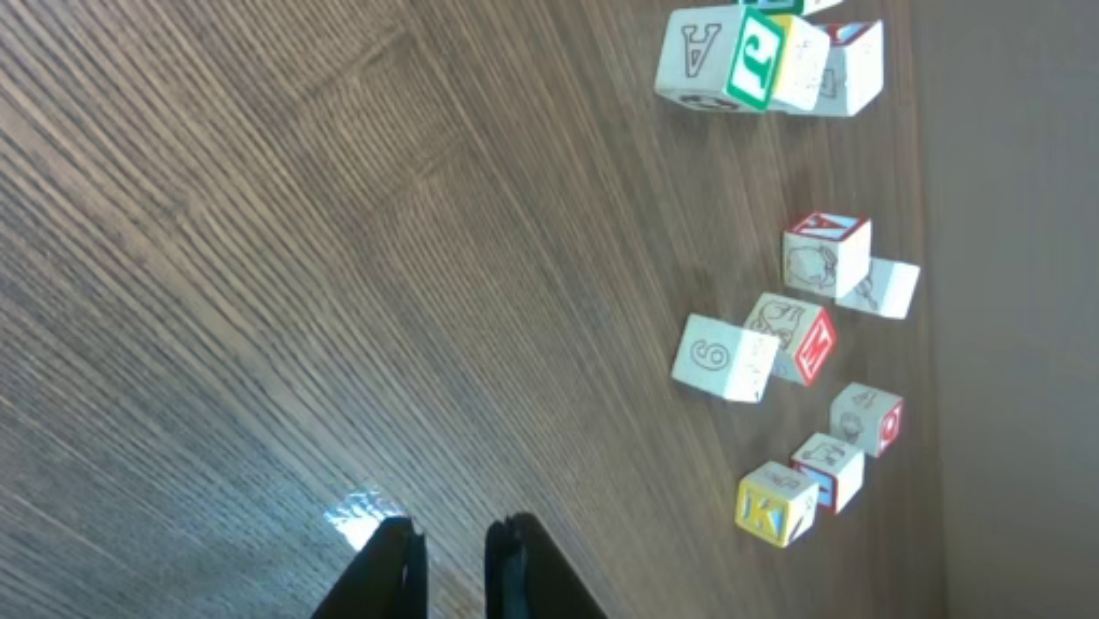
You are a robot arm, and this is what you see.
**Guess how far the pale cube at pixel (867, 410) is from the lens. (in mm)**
Maybe 420 mm.

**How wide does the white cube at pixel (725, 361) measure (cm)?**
My estimate is 3.7 cm.

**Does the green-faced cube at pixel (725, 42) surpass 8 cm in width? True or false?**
false

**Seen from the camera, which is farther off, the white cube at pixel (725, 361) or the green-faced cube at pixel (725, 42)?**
Probably the white cube.

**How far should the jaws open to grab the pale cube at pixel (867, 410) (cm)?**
About 4.3 cm across.

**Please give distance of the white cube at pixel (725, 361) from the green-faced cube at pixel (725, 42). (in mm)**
Around 127 mm, point to point.

